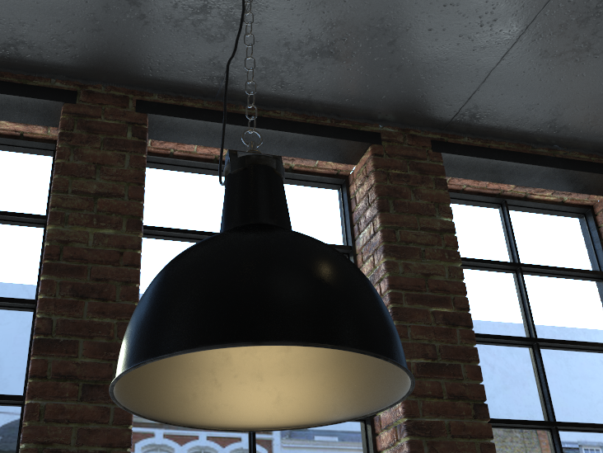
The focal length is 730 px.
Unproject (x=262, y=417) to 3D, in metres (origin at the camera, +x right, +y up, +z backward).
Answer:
(-0.08, -0.40, -1.50)

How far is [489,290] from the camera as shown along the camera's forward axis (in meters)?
3.17

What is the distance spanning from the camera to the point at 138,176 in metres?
2.55

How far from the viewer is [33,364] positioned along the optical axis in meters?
2.12

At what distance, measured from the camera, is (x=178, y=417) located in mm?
1434

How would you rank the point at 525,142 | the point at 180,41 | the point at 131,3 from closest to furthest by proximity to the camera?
the point at 131,3 < the point at 180,41 < the point at 525,142

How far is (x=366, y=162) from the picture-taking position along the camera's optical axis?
9.81ft

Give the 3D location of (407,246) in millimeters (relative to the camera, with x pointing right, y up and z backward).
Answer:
(393, -74, -2772)

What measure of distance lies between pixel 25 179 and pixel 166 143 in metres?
0.56

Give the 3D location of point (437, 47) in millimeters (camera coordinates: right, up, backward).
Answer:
(480, 641, -2671)

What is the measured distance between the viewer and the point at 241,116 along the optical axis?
2819 mm

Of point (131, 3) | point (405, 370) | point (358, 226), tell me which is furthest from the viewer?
point (358, 226)

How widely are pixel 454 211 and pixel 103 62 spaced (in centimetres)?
166

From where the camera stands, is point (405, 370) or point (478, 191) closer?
point (405, 370)

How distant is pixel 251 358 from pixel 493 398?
5.47 feet

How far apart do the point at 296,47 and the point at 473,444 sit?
1.49 m

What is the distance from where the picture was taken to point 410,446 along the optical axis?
2.39m

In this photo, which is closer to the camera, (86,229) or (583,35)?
(86,229)

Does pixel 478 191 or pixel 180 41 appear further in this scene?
pixel 478 191

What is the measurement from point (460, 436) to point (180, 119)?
1502 mm

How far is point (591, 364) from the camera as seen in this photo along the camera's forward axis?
314 centimetres

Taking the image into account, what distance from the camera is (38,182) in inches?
107

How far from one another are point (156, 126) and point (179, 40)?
379 millimetres
